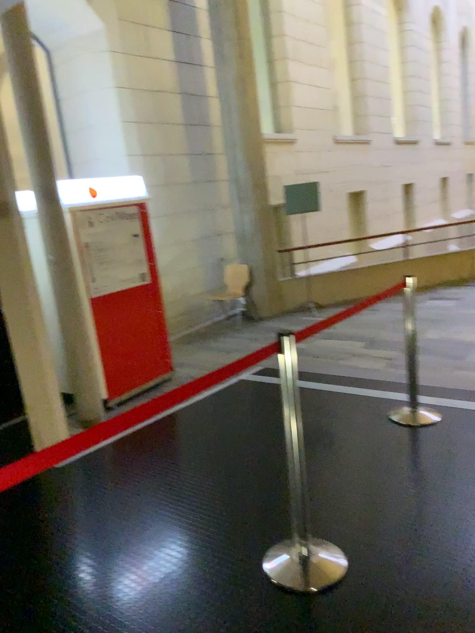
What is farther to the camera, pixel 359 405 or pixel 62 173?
pixel 62 173

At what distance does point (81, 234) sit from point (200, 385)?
10.4 feet

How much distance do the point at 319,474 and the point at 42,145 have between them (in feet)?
10.8

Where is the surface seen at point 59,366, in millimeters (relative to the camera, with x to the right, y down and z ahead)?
(-1471, 469, 4379)

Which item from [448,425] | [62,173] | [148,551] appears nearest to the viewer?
[148,551]

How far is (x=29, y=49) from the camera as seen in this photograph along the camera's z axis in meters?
4.04

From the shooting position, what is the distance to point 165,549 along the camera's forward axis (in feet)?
7.94

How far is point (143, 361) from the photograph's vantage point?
493 centimetres

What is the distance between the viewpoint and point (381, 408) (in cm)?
396

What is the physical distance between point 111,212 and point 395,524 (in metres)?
3.50

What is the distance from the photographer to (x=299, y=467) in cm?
247

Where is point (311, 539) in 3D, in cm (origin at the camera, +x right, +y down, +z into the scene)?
(34, 103, 237)

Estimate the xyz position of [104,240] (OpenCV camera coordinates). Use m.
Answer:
(-1.19, -0.63, 4.73)

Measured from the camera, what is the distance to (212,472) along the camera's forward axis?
3.12 m

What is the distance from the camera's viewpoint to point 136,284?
490 centimetres

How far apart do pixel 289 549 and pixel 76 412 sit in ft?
8.85

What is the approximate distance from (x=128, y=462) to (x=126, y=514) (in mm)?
632

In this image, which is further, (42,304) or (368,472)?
(42,304)

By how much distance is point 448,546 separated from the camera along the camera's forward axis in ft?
7.46

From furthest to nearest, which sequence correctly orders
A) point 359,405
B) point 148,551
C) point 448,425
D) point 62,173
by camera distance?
point 62,173
point 359,405
point 448,425
point 148,551

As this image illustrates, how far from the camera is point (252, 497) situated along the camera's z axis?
2.83 meters

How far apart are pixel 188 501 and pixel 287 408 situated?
1054mm

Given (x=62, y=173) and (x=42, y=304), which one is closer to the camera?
(x=42, y=304)
